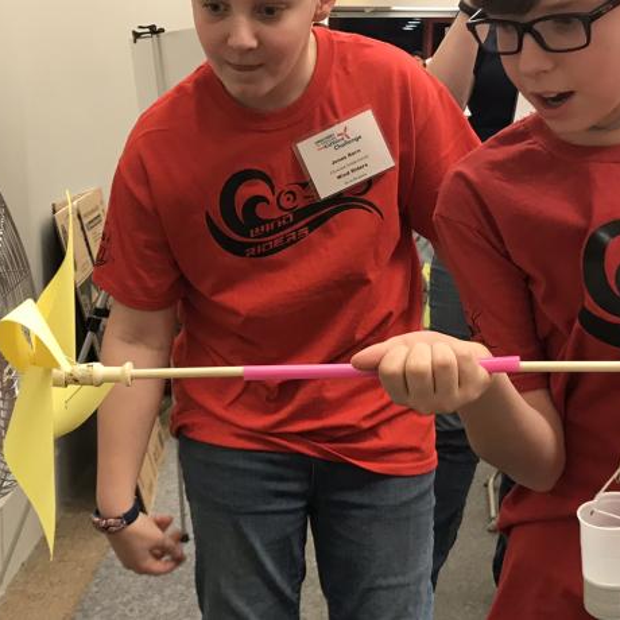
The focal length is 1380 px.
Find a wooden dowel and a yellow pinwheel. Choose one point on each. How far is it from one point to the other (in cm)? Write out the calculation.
Wooden dowel: pixel (336, 371), depth ≈ 107.0 cm
Yellow pinwheel: pixel (35, 395), depth ≈ 110.9 cm
Gap in the image plane ≈ 24.1 cm
Depth gap = 110.9 − 107.0 = 3.9 cm
Distance = √(gap in the image plane² + depth gap²) = √(24.1² + 3.9²) = 24.4 cm
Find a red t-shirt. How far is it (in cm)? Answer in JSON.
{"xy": [286, 252], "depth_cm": 143.2}
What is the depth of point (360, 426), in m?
1.451
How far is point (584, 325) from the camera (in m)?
1.148
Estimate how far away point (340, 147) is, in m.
1.422
